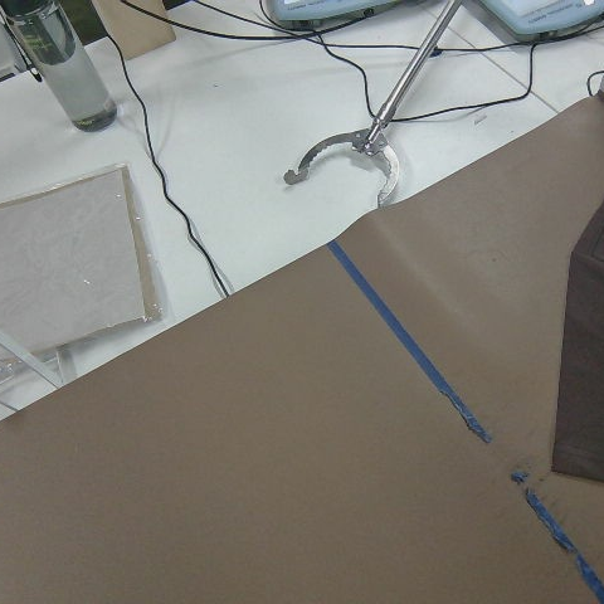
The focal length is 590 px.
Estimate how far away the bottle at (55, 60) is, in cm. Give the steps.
Real size ≈ 6.7 cm
Edges: (39, 71), (81, 44)
Size in the image = √((81 - 39)² + (71 - 44)²) = 50 px
Distance from the camera = focal length · real size / size in the image = 590 · 6.7 / 50 = 79.1 cm
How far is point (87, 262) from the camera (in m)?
0.735
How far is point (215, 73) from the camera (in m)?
0.932
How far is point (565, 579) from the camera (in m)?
0.424
